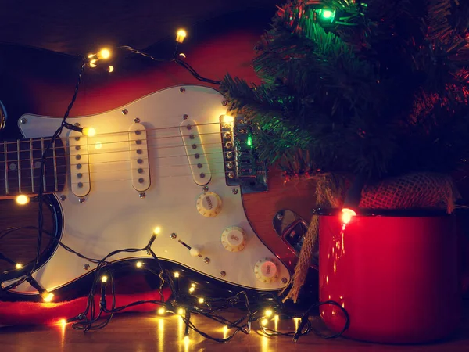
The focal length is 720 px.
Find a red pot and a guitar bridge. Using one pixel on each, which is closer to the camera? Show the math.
Red pot: at (391, 276), depth ≈ 57.2 cm
Guitar bridge: at (241, 156), depth ≈ 68.5 cm
Compare the depths: 57.2 < 68.5
Closer to the camera: red pot
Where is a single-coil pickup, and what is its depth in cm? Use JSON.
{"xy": [139, 157], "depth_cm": 71.3}
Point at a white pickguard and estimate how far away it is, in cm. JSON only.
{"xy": [162, 198], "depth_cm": 70.8}
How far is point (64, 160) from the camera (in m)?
0.727
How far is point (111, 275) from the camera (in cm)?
69.9
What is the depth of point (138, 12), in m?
0.821
